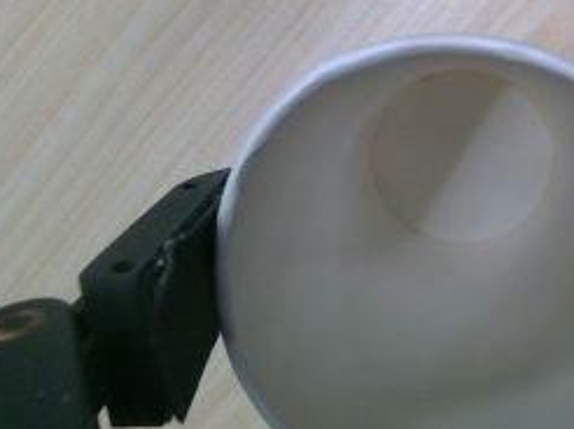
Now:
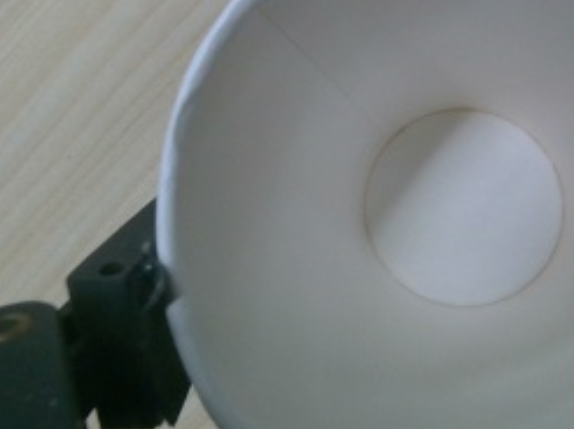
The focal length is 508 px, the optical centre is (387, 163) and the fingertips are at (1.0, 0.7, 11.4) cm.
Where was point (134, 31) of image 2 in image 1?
[143, 53]
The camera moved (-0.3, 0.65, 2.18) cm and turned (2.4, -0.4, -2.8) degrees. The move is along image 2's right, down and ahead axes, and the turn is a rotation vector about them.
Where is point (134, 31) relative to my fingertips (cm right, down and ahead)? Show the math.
In image 1: (143, 53)
Lens distortion: small
Corrected for the turn = (143, 53) rotated by (-2.4, 0.4, 2.8) degrees = (154, 64)
Disparity in y = 64 - 31 = 33 px
Pixels from centre = 64 - 163 = -99 px
Depth = (focal length · move down - pixels from centre · move ahead) / disparity = (508 · 0.65 - (-99) · 2.18) / 33 = (330.2 - (-215.82)) / 33 = 546.02 / 33 = 16.5 cm
Right of the camera = (x - centre x) · depth / focal length = (134 - 387) · 16.5 / 508 = -8.2 cm
Down from the camera = (y - centre y) · depth / focal length = (31 - 163) · 16.5 / 508 = -4.3 cm
Offset = (right, down, depth) - fingertips = (-8.2, -4.3, 16.5) - (1.0, 0.7, 11.4) = (-9.2, -5.0, 5.1) cm
Between the fingers? no
